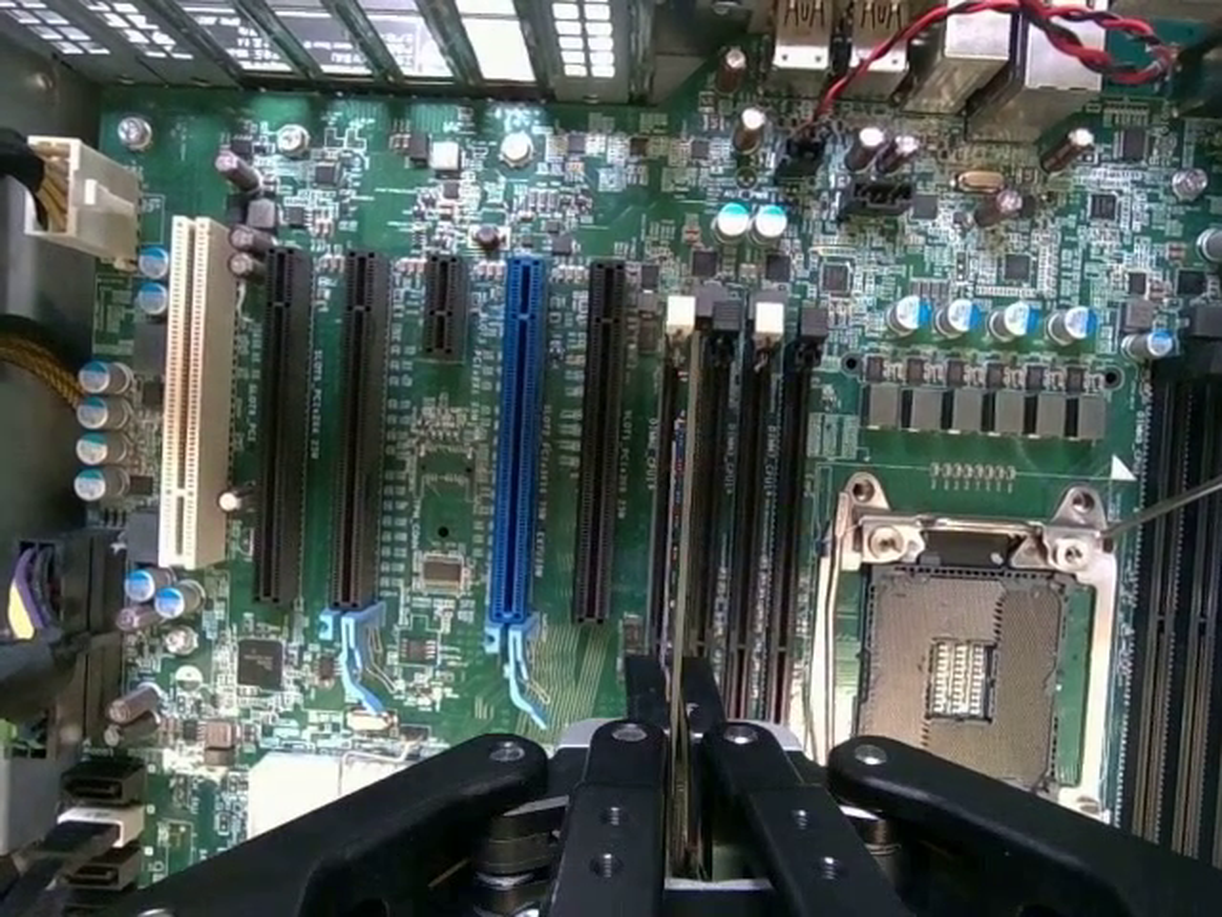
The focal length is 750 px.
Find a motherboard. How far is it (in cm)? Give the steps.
Position in the image: (587, 386)
Edge pixels: (90, 485), (1146, 448)
Size in the image = √((1146 − 90)² + (485 − 448)²) = 1057 px
Real size ≈ 26.9 cm
Distance = focal length × real size ÷ size in the image = 750 × 26.9 ÷ 1057 = 19.1 cm
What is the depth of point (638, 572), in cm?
19.4
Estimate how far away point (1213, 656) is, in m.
0.19
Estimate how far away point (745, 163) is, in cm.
19.1
